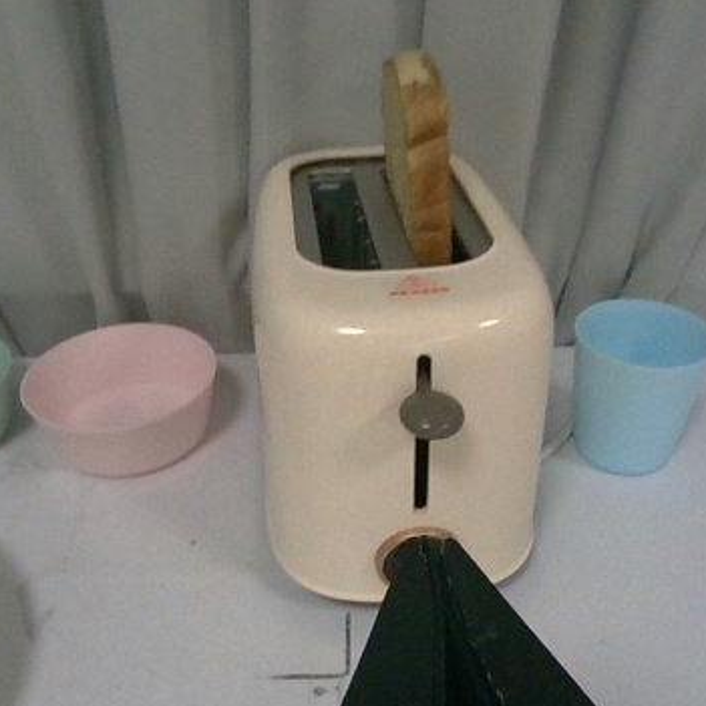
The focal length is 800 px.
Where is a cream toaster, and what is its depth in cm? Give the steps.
Location: (403, 375)
Endpoints: (259, 381), (548, 362)
Apparent size = √((548 - 259)² + (381 - 362)²) = 290 px
True size ≈ 12.1 cm
Distance = focal length · true size / apparent size = 800 · 12.1 / 290 = 33.4 cm
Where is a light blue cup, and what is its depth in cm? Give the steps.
Location: (670, 340)
Endpoints: (640, 474), (646, 301)
Apparent size = √((646 - 640)² + (474 - 301)²) = 173 px
True size ≈ 10.3 cm
Distance = focal length · true size / apparent size = 800 · 10.3 / 173 = 47.6 cm
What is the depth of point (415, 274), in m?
0.330
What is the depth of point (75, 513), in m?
0.453
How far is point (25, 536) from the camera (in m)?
0.438
